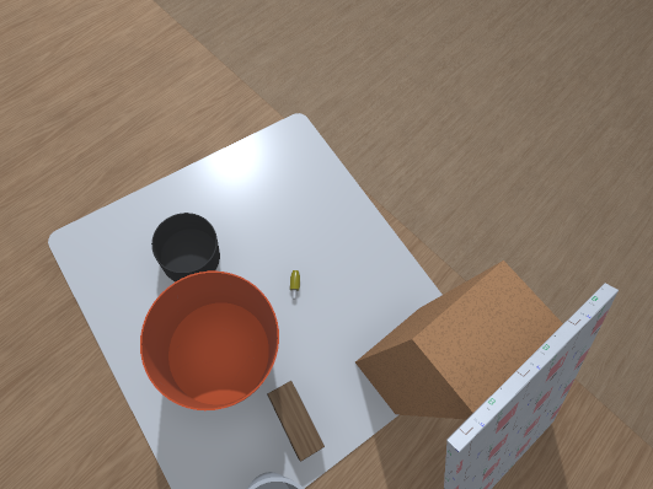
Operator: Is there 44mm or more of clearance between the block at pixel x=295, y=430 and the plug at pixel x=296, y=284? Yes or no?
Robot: Yes
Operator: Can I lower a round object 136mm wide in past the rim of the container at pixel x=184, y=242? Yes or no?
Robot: No
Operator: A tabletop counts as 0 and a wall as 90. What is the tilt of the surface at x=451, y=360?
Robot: 0 degrees
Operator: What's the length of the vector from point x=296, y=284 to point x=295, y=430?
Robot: 157mm
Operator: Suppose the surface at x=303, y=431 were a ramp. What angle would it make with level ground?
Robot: 0 degrees
